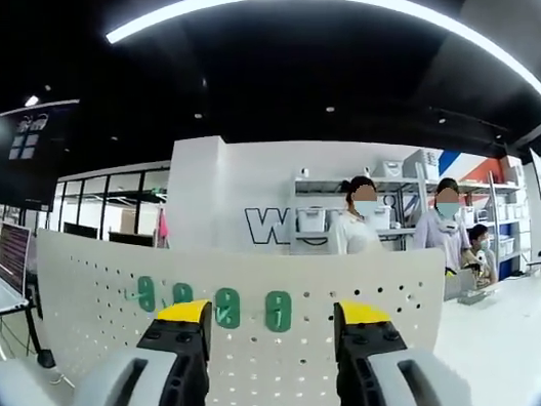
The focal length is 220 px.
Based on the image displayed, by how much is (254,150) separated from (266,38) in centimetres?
156.3

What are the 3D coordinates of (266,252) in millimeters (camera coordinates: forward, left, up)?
(2629, 43, -612)

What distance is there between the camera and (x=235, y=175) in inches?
114.27

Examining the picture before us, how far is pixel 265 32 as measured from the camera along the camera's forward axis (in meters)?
1.579

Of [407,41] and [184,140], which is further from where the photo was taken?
[184,140]

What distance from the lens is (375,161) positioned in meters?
2.702

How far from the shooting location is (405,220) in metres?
2.496

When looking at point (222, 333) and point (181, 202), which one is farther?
point (181, 202)

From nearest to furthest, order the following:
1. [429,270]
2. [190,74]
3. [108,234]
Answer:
[429,270]
[190,74]
[108,234]

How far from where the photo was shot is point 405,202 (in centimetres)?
260.2

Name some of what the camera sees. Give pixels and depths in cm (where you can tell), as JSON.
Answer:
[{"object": "dark monitor", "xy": [26, 155]}, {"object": "white wall", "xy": [236, 206], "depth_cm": 280.7}]

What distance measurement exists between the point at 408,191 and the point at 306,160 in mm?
1458

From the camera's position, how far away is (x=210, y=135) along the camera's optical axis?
289.3 cm

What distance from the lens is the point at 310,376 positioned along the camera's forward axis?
176mm

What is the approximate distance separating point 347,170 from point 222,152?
170.0 cm

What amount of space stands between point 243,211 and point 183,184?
2.867ft

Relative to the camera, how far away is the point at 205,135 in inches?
113.66

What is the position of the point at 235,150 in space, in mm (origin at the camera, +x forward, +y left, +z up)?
(2989, 498, 747)
